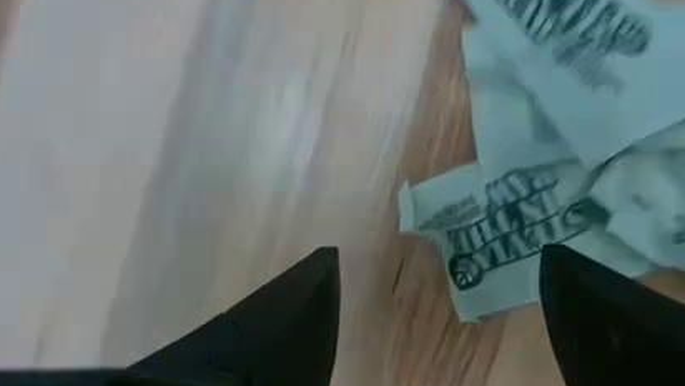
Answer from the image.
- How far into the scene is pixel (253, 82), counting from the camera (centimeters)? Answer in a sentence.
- The distance between the lens and pixel (253, 82) is 11.8cm.
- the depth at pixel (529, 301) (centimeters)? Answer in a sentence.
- Pixel (529, 301) lies at roughly 10.9cm from the camera.
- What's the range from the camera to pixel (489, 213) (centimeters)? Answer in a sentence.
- Pixel (489, 213) is at a depth of 10.9cm.
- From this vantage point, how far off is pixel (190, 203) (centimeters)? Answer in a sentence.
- In this image, the depth of pixel (190, 203) is roughly 12.2cm.
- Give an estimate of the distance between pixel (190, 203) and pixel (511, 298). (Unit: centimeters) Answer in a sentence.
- Pixel (511, 298) lies at a distance from pixel (190, 203) of about 7.2cm.
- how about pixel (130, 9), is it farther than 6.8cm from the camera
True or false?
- true
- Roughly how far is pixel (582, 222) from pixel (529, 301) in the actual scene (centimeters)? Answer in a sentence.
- From pixel (582, 222) to pixel (529, 301) it is 2.0cm.
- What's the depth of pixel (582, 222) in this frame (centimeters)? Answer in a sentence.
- In camera coordinates, pixel (582, 222) has a depth of 10.5cm.
